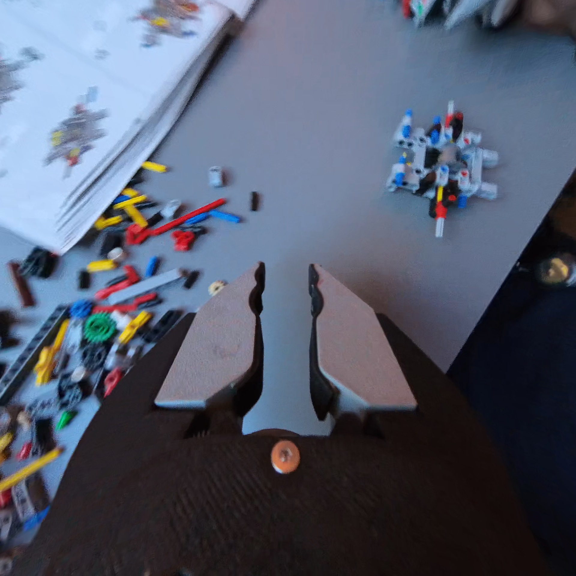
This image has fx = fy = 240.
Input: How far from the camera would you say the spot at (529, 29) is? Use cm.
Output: 25.5
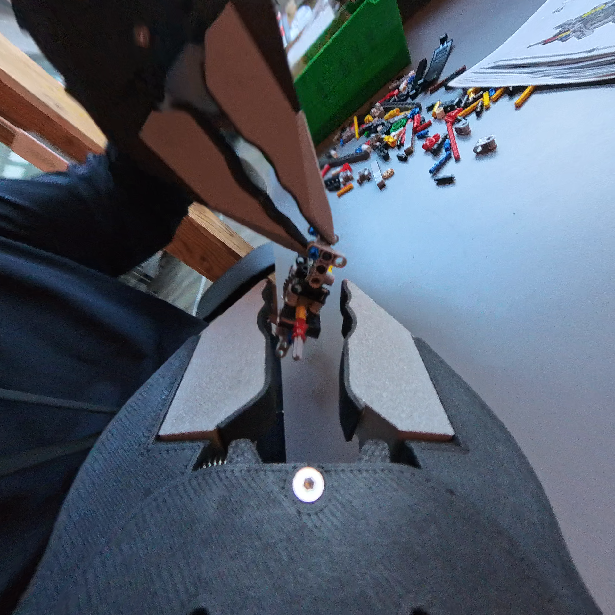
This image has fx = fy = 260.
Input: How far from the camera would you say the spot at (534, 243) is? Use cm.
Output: 15.4
